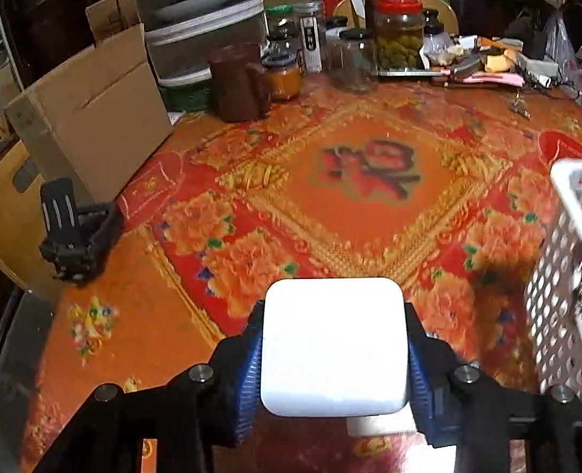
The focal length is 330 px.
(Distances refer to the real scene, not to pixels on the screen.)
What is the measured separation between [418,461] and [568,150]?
475mm

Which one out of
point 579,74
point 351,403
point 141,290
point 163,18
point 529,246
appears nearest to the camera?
point 351,403

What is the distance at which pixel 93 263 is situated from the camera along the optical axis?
0.34 meters

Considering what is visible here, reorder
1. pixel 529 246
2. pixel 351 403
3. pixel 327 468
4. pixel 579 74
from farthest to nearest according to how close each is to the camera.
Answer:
pixel 579 74 > pixel 529 246 > pixel 327 468 > pixel 351 403

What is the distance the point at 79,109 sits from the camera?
0.35 m

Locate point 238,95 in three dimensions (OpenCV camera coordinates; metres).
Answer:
(-0.089, -0.226, 0.495)

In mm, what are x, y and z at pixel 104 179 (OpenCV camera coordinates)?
(-276, -80, 423)

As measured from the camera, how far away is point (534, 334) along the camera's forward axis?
0.20 m

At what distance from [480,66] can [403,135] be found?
276 millimetres

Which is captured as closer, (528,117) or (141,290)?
(141,290)

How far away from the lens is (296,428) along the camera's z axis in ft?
0.71

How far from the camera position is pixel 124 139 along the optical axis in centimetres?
44.6

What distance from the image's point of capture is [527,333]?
21.9 cm

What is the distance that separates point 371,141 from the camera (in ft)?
1.42

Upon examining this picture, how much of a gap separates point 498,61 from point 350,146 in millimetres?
395

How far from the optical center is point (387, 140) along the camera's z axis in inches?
16.83

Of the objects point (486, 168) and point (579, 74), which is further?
point (579, 74)

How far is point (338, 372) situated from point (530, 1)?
1.14 m

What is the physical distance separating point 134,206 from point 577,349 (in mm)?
507

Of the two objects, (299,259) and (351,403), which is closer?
(351,403)

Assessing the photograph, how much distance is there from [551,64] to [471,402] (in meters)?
0.81

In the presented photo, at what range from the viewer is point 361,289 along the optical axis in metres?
0.11

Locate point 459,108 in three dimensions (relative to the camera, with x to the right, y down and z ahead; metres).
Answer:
(0.273, -0.212, 0.461)
